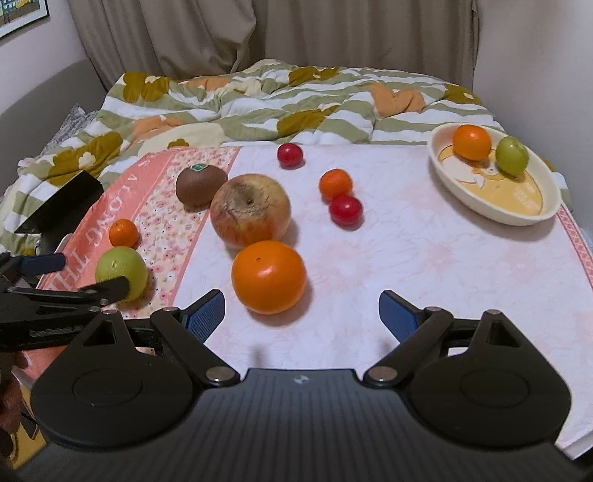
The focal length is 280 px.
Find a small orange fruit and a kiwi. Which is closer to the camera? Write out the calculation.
Small orange fruit: at (268, 273), depth: about 19.3 cm
Kiwi: at (198, 183), depth: about 29.2 cm
Depths: 19.3 < 29.2
Closer: small orange fruit
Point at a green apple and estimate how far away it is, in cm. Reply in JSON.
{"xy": [511, 153], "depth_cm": 27.3}
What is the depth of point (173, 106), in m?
0.896
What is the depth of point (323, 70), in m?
1.131
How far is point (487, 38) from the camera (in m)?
0.806
